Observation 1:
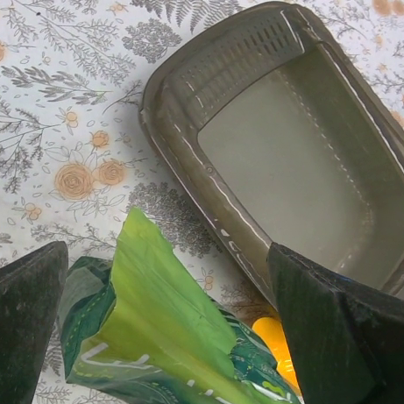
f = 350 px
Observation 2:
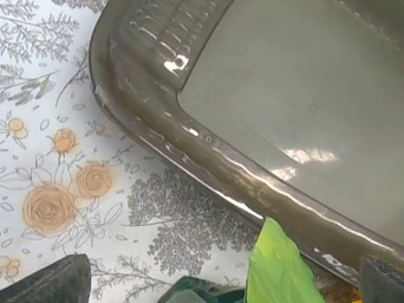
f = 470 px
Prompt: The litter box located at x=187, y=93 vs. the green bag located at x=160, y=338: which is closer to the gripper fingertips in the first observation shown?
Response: The green bag.

